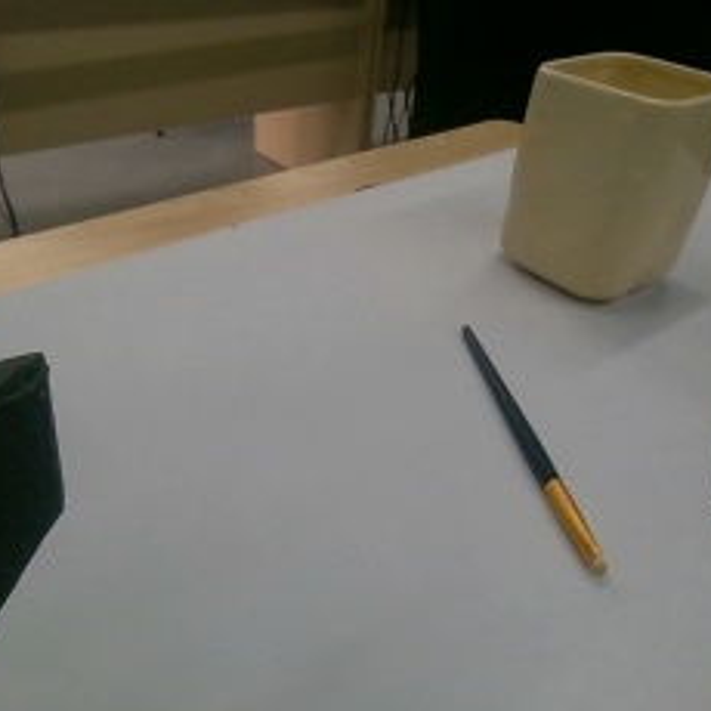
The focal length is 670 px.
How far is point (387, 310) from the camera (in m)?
0.354
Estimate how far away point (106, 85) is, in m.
1.446
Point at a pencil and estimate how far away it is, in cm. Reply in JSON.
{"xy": [523, 437], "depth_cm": 27.4}
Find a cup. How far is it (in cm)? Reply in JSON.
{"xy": [629, 119], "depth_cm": 30.7}
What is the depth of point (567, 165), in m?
0.340
